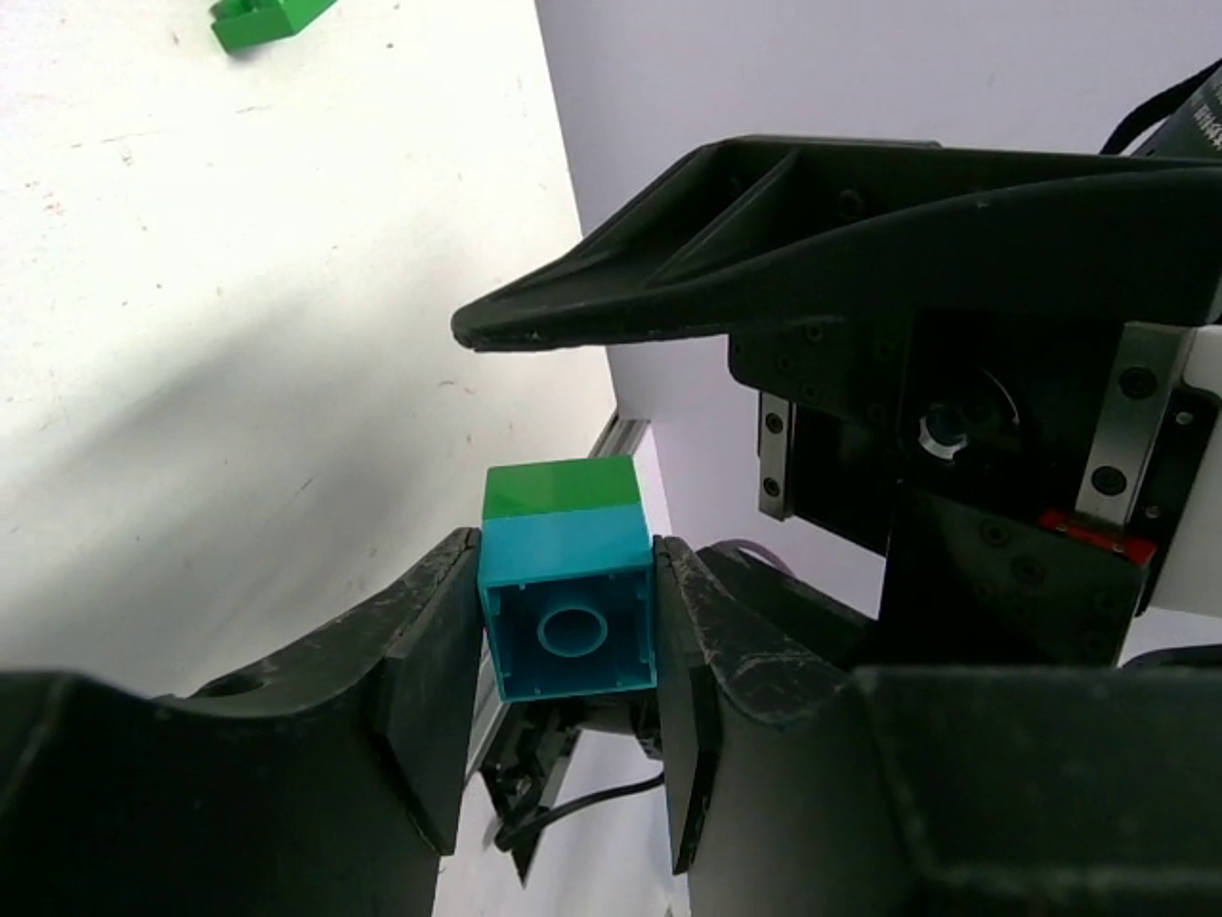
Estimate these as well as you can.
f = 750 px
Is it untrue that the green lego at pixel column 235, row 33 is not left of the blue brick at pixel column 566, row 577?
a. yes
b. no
a

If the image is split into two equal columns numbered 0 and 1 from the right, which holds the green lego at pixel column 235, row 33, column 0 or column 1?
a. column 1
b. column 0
a

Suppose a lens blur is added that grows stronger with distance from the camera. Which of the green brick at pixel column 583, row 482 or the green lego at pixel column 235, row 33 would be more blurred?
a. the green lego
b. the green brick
a

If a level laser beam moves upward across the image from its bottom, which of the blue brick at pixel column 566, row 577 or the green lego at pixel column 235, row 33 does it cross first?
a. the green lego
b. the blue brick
b

